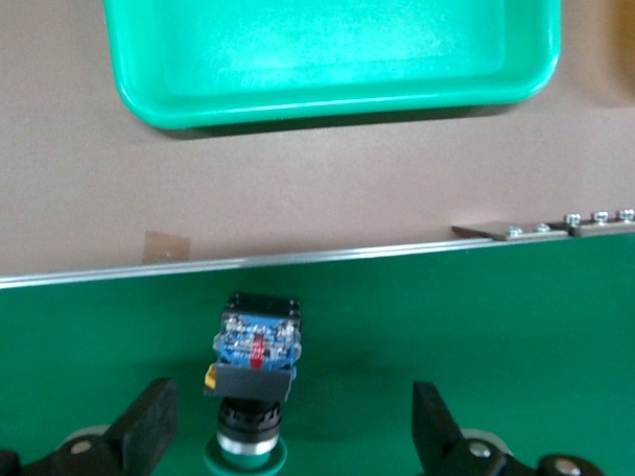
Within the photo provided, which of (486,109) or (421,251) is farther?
(486,109)

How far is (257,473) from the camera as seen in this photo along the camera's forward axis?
0.17 metres

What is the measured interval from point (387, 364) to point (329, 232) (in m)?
0.10

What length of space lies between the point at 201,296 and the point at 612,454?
0.23m

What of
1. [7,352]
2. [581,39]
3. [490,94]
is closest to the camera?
[7,352]

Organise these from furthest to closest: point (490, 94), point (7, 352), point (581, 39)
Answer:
point (581, 39) → point (490, 94) → point (7, 352)

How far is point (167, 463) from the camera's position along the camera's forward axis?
0.673 feet

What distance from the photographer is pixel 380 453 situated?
207mm

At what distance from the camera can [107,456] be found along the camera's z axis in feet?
0.33

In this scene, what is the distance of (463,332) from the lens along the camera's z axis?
0.20 m

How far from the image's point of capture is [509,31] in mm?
247

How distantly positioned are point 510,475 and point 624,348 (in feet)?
0.51

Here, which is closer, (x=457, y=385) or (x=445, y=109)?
(x=457, y=385)

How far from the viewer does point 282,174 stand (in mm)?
259

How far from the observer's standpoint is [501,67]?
9.84 inches

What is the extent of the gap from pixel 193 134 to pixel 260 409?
0.17 m

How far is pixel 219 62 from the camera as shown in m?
0.25

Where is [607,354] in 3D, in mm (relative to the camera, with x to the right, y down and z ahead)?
(151, 61, 205)

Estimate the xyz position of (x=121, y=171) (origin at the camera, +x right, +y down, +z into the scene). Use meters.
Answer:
(-0.124, -0.042, 0.257)

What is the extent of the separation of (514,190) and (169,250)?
22.9 cm

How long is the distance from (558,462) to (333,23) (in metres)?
0.24

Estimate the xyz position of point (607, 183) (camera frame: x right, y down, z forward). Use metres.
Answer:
(0.193, -0.036, 0.264)

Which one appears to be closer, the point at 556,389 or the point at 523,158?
the point at 556,389
